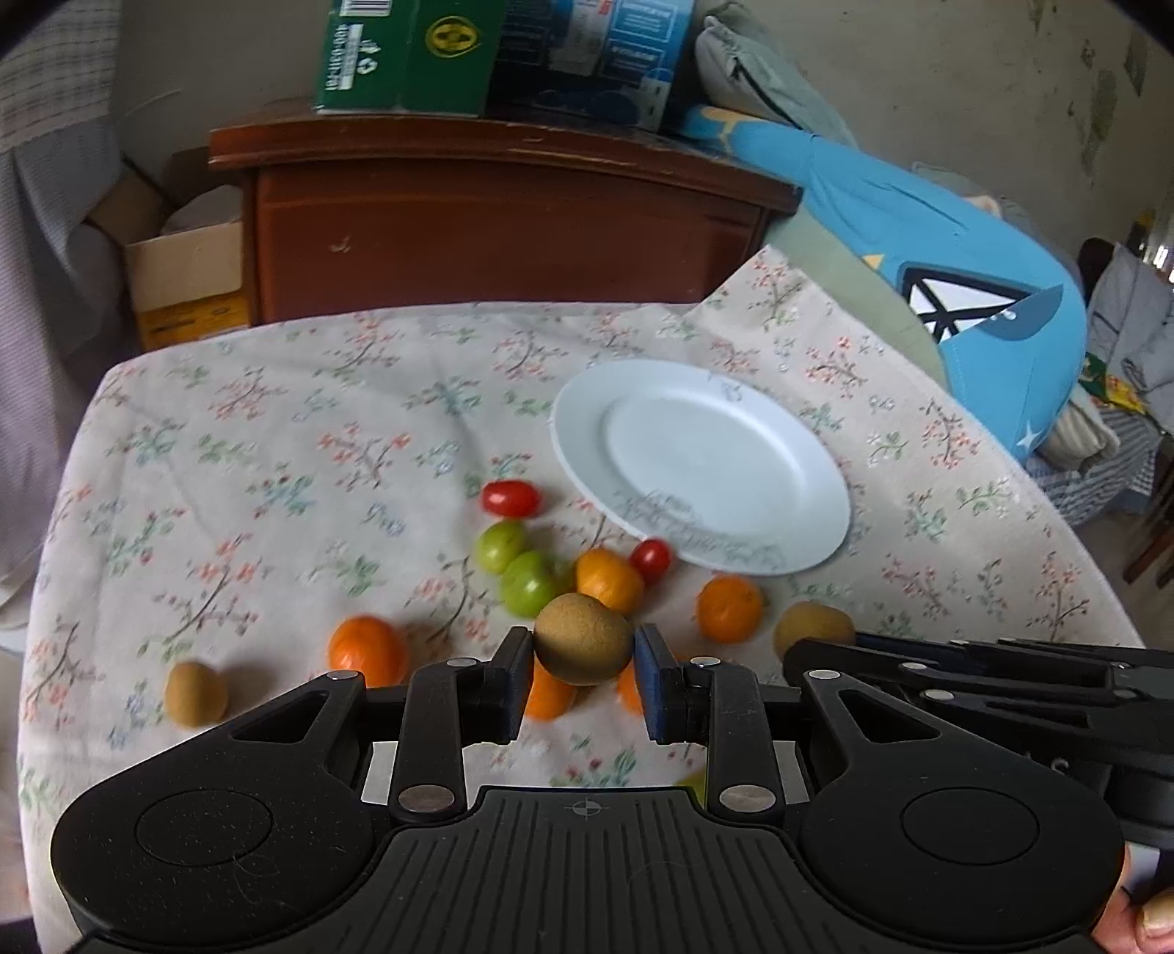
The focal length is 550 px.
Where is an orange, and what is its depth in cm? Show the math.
Pixel: (727, 601)
Edge pixels: (730, 575), (730, 642)
Size in pixels = 642 - 575 = 67 px
Physical size ~ 3.2 cm
Depth = focal length * physical size / size in pixels = 550 * 3.2 / 67 = 26.3 cm
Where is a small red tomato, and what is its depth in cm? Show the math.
Pixel: (507, 498)
Edge pixels: (480, 499), (541, 499)
Size in pixels = 541 - 480 = 61 px
Physical size ~ 3.1 cm
Depth = focal length * physical size / size in pixels = 550 * 3.1 / 61 = 28.0 cm
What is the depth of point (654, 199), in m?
0.407
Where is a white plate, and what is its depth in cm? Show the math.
Pixel: (690, 459)
Edge pixels: (559, 393), (844, 537)
Size in pixels = sqrt((844 - 559)**2 + (537 - 393)**2) = 319 px
Physical size ~ 20.5 cm
Depth = focal length * physical size / size in pixels = 550 * 20.5 / 319 = 35.3 cm
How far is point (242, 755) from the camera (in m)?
0.064
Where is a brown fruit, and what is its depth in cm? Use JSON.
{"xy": [197, 690], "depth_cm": 15.8}
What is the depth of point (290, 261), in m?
0.325
